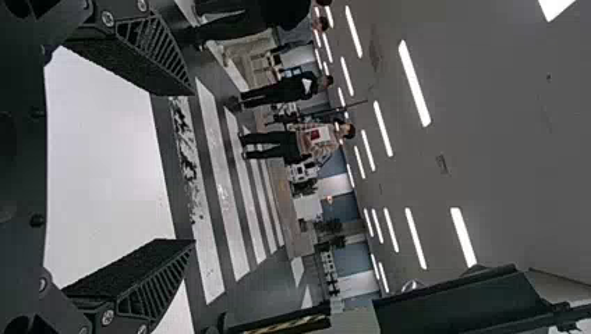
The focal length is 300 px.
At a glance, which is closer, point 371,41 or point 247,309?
point 247,309

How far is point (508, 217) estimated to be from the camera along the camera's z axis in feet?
9.356

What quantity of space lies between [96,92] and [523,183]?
300.5 centimetres

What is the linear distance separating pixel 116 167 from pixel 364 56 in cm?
689.2

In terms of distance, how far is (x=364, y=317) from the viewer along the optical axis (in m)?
2.599

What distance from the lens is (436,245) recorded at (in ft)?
16.605

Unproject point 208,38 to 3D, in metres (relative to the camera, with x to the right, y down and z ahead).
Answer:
(-1.124, -1.563, 3.688)

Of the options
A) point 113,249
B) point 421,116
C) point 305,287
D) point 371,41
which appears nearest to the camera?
point 113,249

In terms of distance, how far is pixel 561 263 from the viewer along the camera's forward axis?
2.315 metres

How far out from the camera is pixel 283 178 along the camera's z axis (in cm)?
782.1

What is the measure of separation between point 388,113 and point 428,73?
2.261m

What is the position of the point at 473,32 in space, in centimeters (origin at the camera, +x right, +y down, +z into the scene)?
(155.6, -120.0, 270.1)

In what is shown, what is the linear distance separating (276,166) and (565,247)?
5.942 metres

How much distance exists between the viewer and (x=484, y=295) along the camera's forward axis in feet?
4.569

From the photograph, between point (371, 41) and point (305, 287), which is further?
point (305, 287)

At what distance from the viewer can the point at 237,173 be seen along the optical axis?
160.98 inches

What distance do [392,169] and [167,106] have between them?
210.04 inches

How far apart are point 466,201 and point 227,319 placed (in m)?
2.965

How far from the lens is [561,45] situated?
1871 mm

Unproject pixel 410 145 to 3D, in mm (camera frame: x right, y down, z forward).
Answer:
(1883, -347, 5167)

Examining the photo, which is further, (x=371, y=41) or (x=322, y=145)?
(x=371, y=41)

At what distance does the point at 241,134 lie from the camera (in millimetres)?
4969

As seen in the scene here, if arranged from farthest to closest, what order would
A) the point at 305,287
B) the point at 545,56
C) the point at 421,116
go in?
the point at 305,287, the point at 421,116, the point at 545,56
